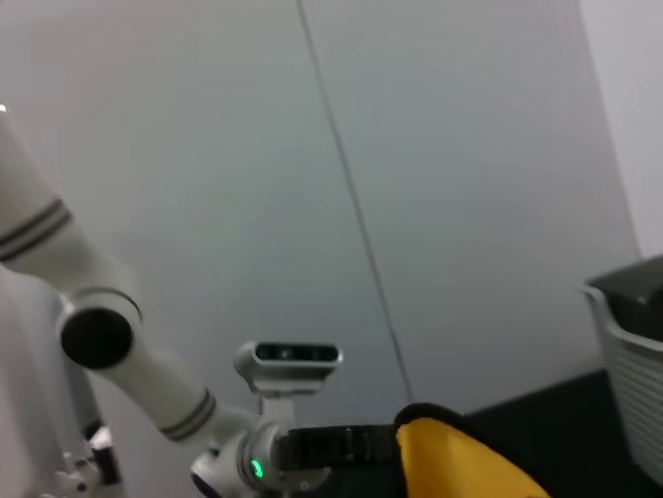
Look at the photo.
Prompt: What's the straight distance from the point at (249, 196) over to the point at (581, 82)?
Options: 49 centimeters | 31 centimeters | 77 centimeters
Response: 49 centimeters

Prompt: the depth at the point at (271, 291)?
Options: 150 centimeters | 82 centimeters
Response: 82 centimeters

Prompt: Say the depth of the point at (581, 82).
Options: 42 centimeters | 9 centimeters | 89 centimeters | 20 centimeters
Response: 89 centimeters

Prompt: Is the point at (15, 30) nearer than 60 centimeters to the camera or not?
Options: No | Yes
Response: No

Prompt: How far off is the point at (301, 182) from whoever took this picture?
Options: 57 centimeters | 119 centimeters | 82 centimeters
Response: 82 centimeters

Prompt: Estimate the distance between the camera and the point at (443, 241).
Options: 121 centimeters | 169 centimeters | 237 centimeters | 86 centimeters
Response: 86 centimeters

